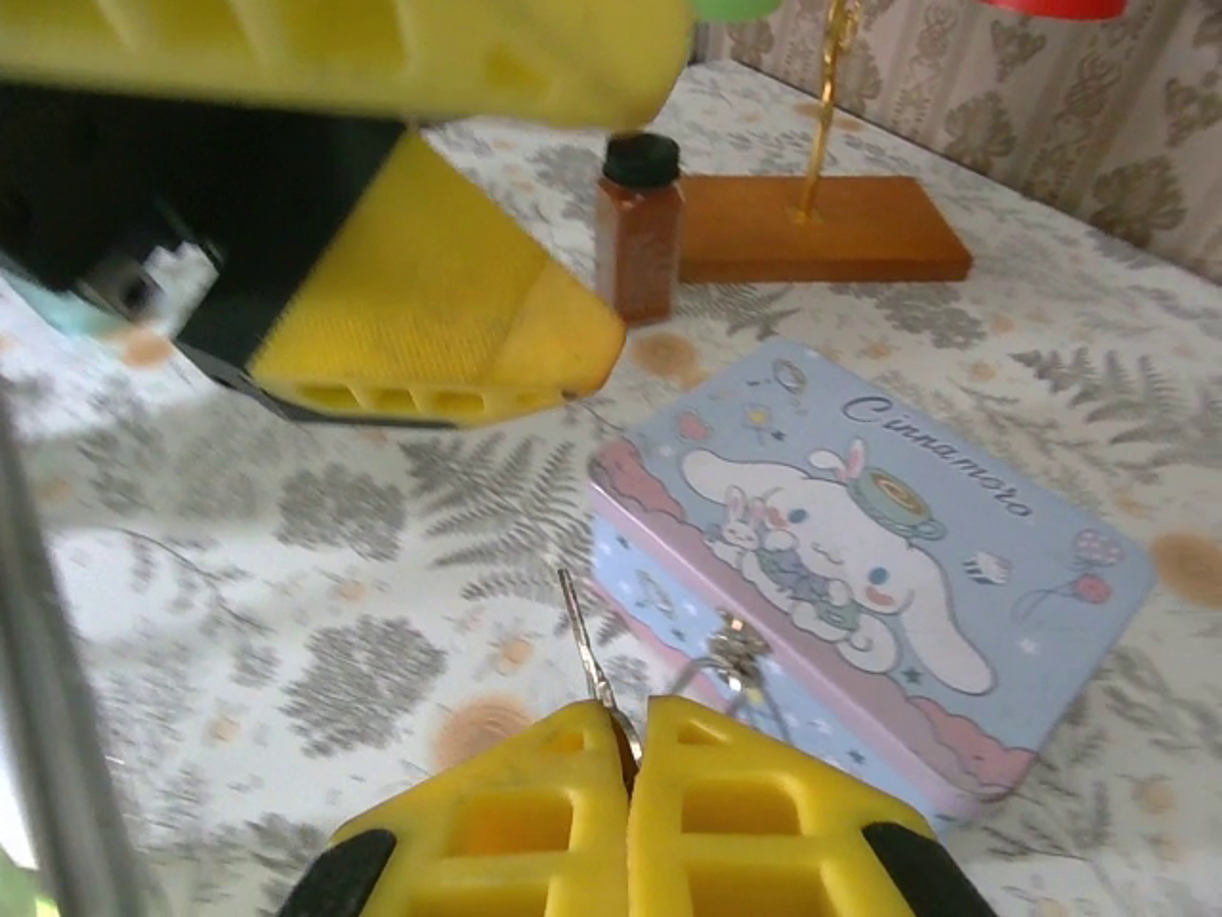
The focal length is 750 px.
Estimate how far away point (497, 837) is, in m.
0.07
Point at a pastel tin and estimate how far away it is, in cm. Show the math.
Pixel: (936, 602)
Endpoints: (620, 435), (1065, 707)
Size in the image = √((1065 - 620)² + (707 - 435)²) = 522 px
True size ≈ 17.3 cm
Distance = focal length · true size / size in the image = 750 · 17.3 / 522 = 24.9 cm
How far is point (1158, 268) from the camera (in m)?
0.54
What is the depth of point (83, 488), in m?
0.36
